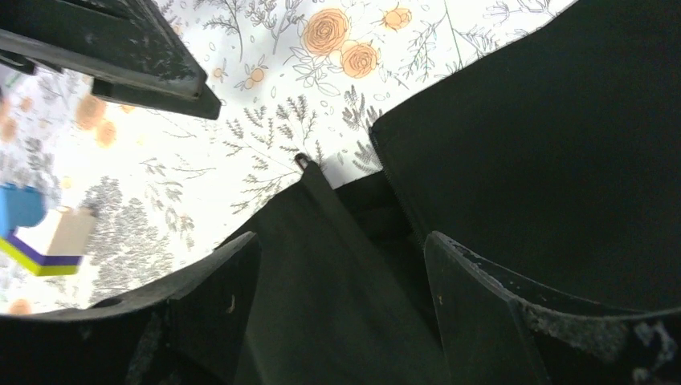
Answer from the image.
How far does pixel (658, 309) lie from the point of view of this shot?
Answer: 6 in
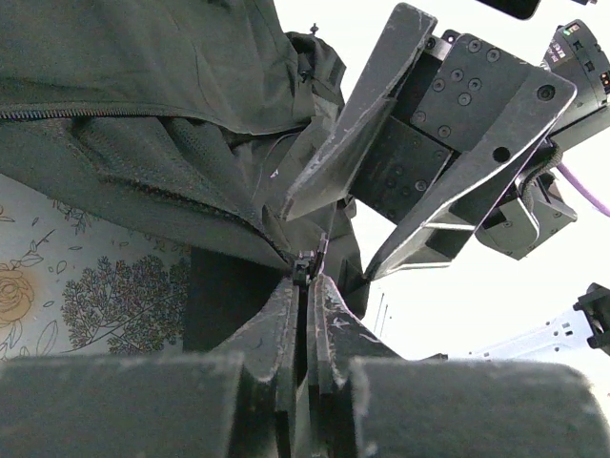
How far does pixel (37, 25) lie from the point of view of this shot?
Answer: 9 in
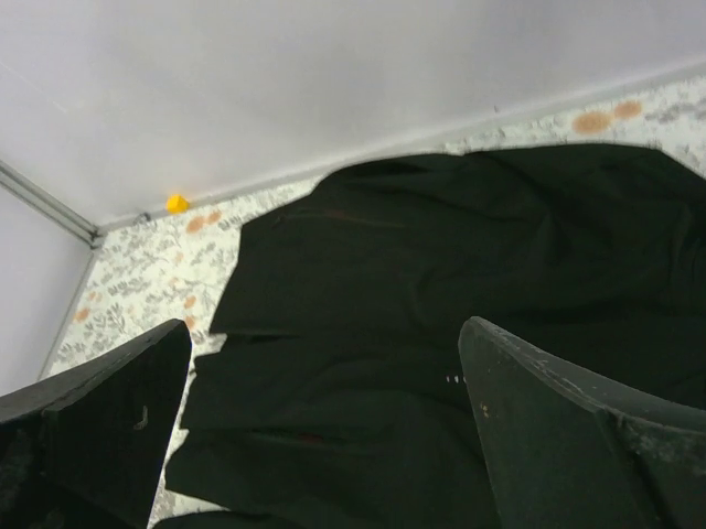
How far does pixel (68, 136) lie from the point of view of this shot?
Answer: 30 in
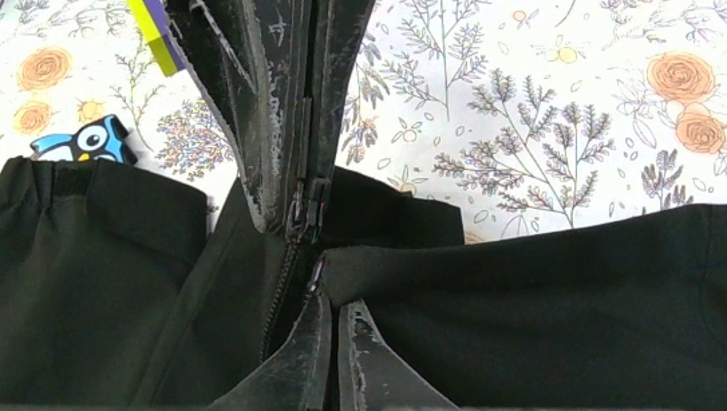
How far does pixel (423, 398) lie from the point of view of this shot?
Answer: 3 in
